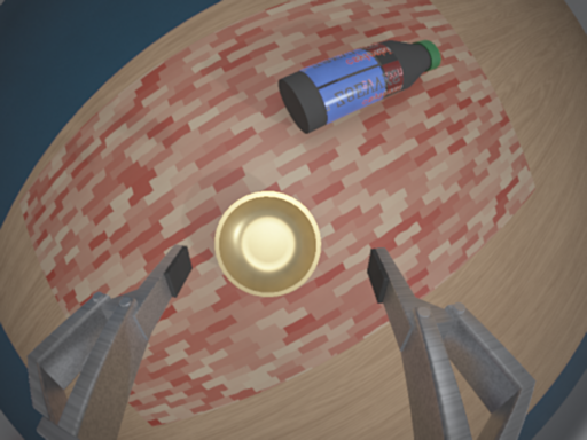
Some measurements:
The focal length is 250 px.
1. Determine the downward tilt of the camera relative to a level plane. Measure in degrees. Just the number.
86
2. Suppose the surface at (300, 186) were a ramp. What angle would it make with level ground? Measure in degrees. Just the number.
0
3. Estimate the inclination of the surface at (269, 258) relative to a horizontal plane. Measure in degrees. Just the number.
0
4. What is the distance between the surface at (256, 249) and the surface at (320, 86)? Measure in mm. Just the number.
126
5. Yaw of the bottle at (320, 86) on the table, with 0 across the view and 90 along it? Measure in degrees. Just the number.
29
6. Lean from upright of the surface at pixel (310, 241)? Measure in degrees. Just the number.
36
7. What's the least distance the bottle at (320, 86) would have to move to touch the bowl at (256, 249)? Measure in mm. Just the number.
47
